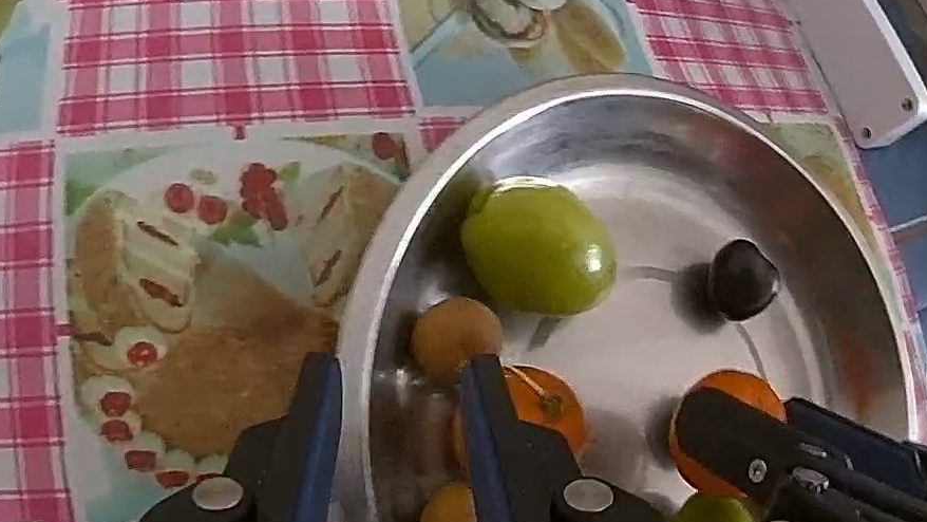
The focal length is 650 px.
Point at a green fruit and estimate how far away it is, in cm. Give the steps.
Location: (537, 249)
Edge pixels: (528, 310), (548, 183)
Size in pixels = √((548 - 528)² + (310 - 183)²) = 129 px
Actual size ≈ 3.8 cm
Distance from the camera = focal length × actual size / size in pixels = 650 × 3.8 / 129 = 19.1 cm
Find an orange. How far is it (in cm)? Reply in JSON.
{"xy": [543, 397], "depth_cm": 16.9}
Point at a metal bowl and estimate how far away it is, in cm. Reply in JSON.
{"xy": [673, 168], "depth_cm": 24.0}
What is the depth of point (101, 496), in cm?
15.5
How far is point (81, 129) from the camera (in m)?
0.198
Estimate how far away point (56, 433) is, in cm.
15.9
